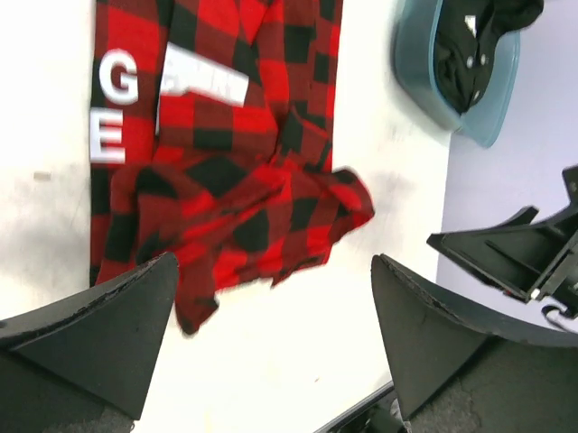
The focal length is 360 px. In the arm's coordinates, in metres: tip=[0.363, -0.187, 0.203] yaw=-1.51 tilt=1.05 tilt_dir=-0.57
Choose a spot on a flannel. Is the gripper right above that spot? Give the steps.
Flannel: pixel (227, 162)
Going straight down, the gripper lands at: (155, 233)
Error right in the picture ≈ 0.080 m
Error up in the picture ≈ 0.048 m
Picture right, in the arm's axes = (cos(yaw), sin(yaw)) = (cos(-1.51), sin(-1.51)) = (0.061, -0.998)
Picture up, in the arm's axes = (-sin(yaw), cos(yaw)) = (0.998, 0.061)
Move = error right · picture right + error up · picture up = 0.080 · (0.061, -0.998) + 0.048 · (0.998, 0.061) = (0.053, -0.077) m
Goal = tip + move = (0.363, -0.187) + (0.053, -0.077) = (0.416, -0.264) m
Distance to move = √(0.053² + (-0.077)²) = 0.093 m
Lined up (within 0.02 m)? 0.093 ≥ 0.02, so no
